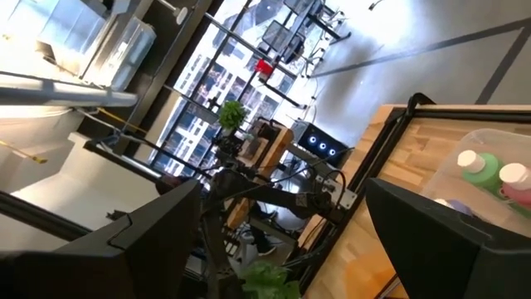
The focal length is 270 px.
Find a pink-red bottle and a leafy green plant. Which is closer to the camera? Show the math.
Pink-red bottle: pixel (515, 174), depth ≈ 32.6 cm
Leafy green plant: pixel (233, 113), depth ≈ 187.6 cm
Compare the depths: 32.6 < 187.6
Answer: pink-red bottle
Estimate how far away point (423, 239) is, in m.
0.076
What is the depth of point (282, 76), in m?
4.458
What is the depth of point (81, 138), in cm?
421.4
